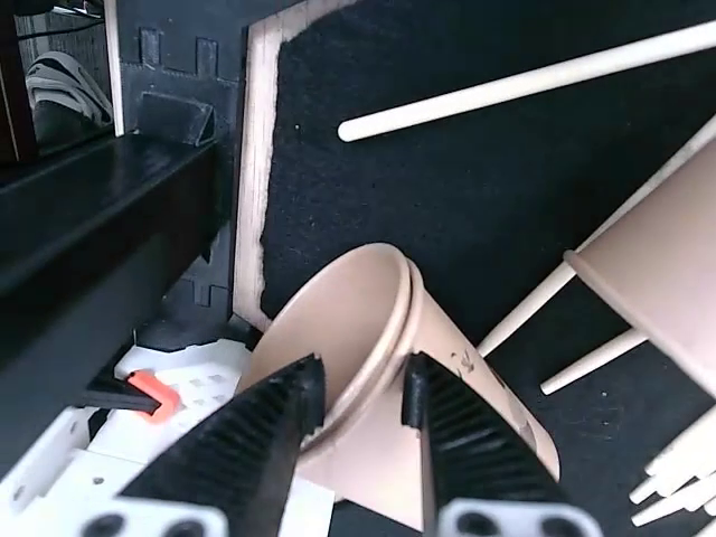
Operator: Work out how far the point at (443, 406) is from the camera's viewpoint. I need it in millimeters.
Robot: The camera is 100 mm from the point at (443, 406).
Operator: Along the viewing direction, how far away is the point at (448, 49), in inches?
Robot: It's 5.1 in away.
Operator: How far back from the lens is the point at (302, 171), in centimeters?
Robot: Approximately 15.7 cm.
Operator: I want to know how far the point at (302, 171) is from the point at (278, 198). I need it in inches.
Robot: ~0.5 in
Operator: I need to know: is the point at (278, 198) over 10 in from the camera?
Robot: Nope
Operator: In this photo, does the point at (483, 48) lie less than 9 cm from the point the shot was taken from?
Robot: Nope
